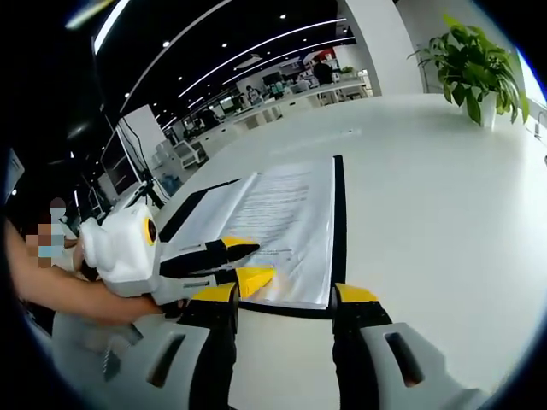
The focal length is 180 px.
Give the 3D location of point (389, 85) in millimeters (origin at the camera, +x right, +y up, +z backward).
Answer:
(1532, 1737, -1755)

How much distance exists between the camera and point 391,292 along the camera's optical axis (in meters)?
0.132

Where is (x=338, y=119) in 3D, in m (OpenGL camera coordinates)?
(0.218, 0.342, -0.603)

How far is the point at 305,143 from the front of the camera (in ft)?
1.646

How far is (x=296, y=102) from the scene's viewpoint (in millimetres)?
2070

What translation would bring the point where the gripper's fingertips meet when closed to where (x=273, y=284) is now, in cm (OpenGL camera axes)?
(-1.1, -1.9, -5.5)

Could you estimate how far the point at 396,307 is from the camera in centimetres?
11.9

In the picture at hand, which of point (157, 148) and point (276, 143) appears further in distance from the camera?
point (157, 148)

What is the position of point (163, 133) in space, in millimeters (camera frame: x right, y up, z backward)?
(-3115, 2007, -3771)

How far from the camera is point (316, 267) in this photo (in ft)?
0.578

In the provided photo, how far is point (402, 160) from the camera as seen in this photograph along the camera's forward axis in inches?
10.65

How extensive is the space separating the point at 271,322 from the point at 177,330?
0.415 feet

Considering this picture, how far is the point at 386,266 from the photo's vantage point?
0.154 m

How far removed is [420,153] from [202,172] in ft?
2.625

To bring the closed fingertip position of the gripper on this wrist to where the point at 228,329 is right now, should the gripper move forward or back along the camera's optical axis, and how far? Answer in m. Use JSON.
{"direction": "back", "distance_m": 0.059}

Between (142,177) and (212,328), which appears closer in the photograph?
(212,328)

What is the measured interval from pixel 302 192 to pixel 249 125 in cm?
300.5

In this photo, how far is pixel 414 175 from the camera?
0.753 ft

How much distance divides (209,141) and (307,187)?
9.215 ft

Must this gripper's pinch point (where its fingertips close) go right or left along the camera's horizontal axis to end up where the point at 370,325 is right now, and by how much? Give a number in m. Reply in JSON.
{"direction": "right", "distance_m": 0.033}

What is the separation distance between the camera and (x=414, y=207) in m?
0.188

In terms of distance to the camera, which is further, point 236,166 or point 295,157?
point 236,166

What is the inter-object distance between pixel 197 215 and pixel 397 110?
751mm

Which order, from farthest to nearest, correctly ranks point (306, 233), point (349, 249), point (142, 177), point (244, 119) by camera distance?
point (244, 119) > point (142, 177) > point (306, 233) > point (349, 249)

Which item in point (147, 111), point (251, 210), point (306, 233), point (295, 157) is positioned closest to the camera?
point (306, 233)

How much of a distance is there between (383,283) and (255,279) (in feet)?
0.426

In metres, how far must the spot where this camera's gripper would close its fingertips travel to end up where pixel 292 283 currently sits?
0.049
